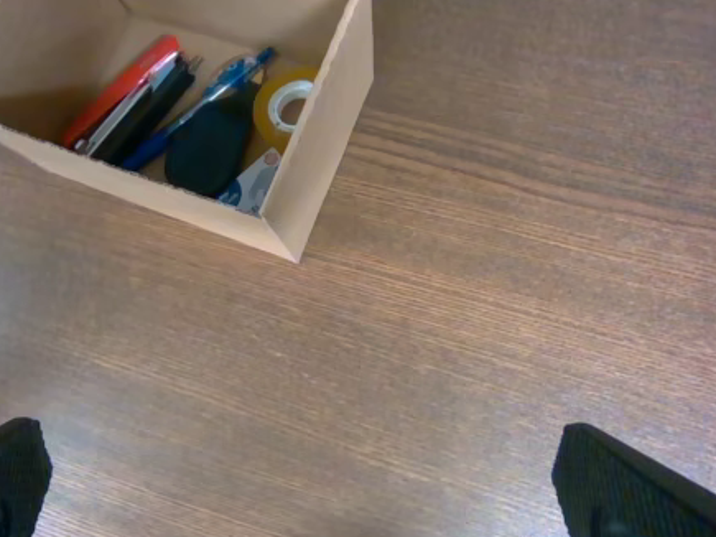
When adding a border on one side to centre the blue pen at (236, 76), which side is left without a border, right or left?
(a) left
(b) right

b

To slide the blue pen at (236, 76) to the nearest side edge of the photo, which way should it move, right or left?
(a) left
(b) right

a

